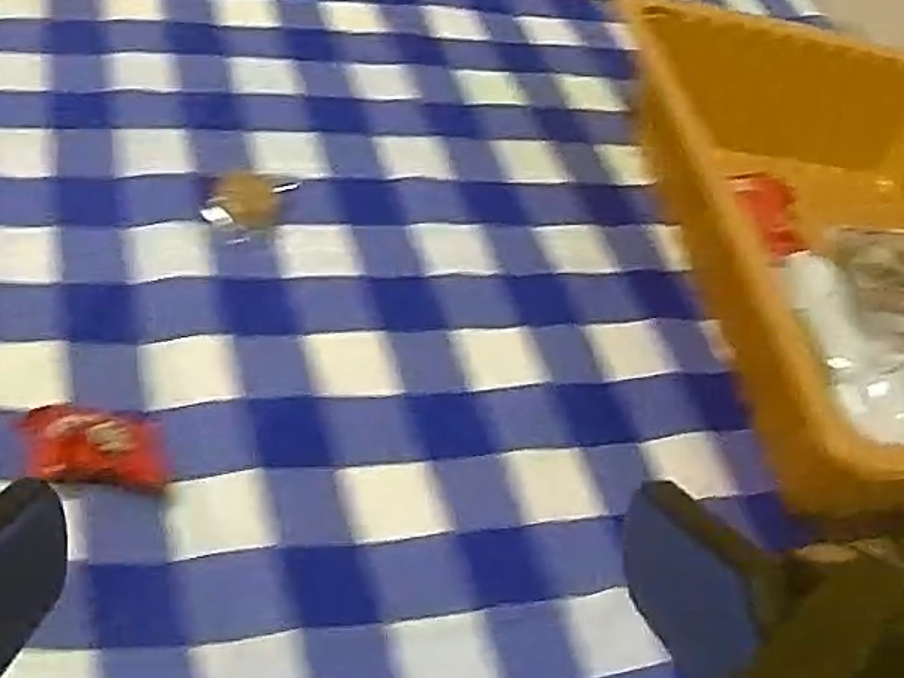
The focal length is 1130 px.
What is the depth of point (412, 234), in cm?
43.5
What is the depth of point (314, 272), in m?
0.41
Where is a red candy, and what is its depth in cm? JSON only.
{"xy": [72, 444], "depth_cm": 31.4}
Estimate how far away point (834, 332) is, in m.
0.40
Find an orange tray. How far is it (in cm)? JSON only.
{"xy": [873, 134], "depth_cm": 53.7}
